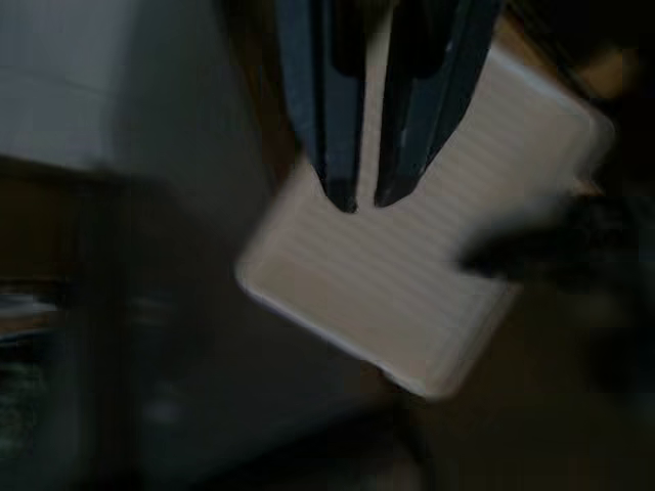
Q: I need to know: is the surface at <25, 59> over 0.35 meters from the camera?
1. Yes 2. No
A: 1
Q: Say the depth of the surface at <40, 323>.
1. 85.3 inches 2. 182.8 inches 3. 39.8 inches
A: 3
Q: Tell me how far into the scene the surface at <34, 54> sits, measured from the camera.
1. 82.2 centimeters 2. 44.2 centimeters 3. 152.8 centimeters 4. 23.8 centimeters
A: 1
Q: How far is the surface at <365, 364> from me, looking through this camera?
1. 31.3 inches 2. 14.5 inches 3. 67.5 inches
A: 2
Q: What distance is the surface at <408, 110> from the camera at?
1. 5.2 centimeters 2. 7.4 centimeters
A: 2
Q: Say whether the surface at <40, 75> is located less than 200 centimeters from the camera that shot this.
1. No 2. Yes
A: 2
